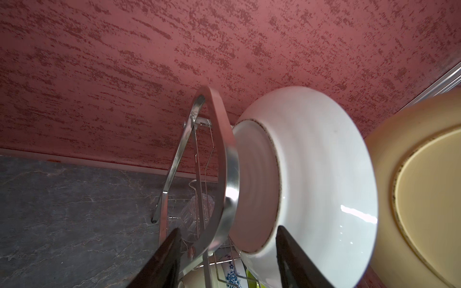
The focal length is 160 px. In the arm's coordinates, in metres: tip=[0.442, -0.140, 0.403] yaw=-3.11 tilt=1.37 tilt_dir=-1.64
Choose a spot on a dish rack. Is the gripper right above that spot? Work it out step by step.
Dish rack: at (213, 234)
Spot straight below the gripper: below the picture
Gap right in the picture ≈ 0.000 m
Gap up in the picture ≈ 0.010 m
Picture right, in the arm's axes = (cos(yaw), sin(yaw)) = (cos(-3.11), sin(-3.11)) = (-1.000, -0.032)
Picture up, in the arm's axes = (-sin(yaw), cos(yaw)) = (0.032, -1.000)
Move = gap right * picture right + gap up * picture up = 0.000 * (-1.000, -0.032) + 0.010 * (0.032, -1.000) = (0.000, -0.010) m
Target = tip + move = (0.442, -0.140) + (0.000, -0.010) = (0.442, -0.150) m
Distance to move = sqrt(0.000^2 + (-0.010)^2) = 0.010 m
Lined up (within 0.02 m)? 0.010 < 0.02, so yes
